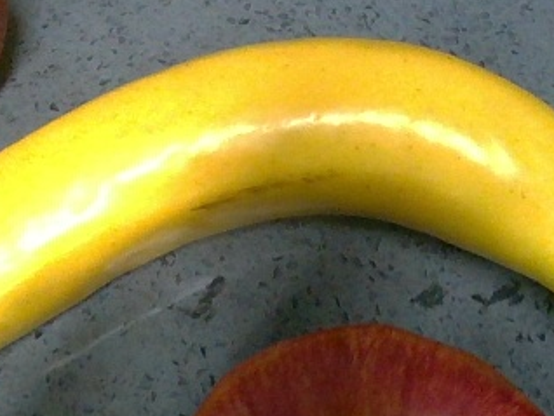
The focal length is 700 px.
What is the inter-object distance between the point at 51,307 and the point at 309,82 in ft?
0.247

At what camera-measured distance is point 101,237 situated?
0.145 m

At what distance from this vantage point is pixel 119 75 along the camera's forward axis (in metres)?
0.195

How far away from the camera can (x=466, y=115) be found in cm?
14.5

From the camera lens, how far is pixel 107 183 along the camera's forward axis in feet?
0.472

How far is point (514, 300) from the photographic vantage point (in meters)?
0.164

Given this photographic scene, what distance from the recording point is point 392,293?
0.546 feet

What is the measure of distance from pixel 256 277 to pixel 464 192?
0.174 ft

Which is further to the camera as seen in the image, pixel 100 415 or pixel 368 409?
pixel 100 415

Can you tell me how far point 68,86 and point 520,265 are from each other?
12.7cm

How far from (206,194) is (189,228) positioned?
11 millimetres

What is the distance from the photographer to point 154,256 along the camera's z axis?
16.0 centimetres

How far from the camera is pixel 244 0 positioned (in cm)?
20.0

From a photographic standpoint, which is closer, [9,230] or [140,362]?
[9,230]

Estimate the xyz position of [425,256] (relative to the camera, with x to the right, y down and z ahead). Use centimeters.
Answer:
(3.5, 1.1, 16.9)

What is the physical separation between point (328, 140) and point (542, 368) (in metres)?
0.069

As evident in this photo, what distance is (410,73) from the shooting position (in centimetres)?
14.8

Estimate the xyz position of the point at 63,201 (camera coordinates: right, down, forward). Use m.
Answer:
(-0.045, -0.001, 0.143)

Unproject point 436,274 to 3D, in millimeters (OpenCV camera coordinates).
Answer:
(37, 15, 167)

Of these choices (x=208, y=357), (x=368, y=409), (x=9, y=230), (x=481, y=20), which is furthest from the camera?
(x=481, y=20)

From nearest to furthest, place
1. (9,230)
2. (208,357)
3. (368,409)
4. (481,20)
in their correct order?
(368,409) < (9,230) < (208,357) < (481,20)

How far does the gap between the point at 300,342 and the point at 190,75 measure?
0.070 m

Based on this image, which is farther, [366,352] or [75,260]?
[75,260]
